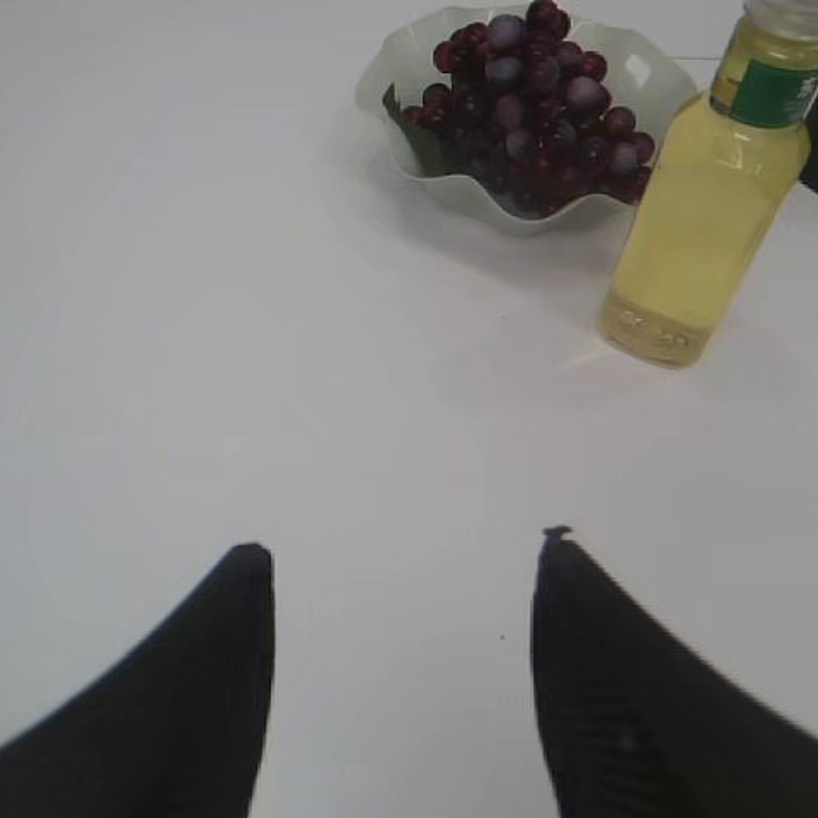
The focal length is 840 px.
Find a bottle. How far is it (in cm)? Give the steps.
Pixel: (737, 145)
Endpoints: (666, 138), (785, 198)
Apparent size = √((785 − 666)² + (198 − 138)²) = 133 px
True size ≈ 5.6 cm
Distance = focal length × true size ÷ apparent size = 840 × 5.6 ÷ 133 = 35.4 cm
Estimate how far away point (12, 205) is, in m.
0.504
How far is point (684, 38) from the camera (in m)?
0.665
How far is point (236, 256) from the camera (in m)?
0.488
